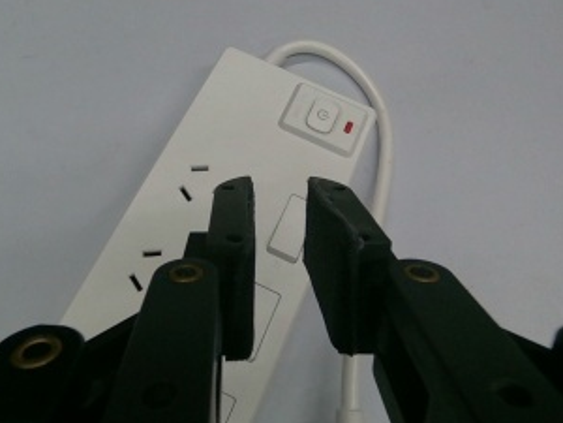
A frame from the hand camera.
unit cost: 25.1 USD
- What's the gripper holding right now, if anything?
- Nothing, there's an empty gap between the jaws.
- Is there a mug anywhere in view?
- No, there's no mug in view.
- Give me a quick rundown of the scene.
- A white power strip lies at an angle on a plain pale surface, with its white cable curving around one side. It has slotted outlets, a power button and a small red indicator. Two dark gripper jaws reach in from the bottom of the frame.
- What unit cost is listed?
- 25.1 USD
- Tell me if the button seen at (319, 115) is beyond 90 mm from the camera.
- Yes
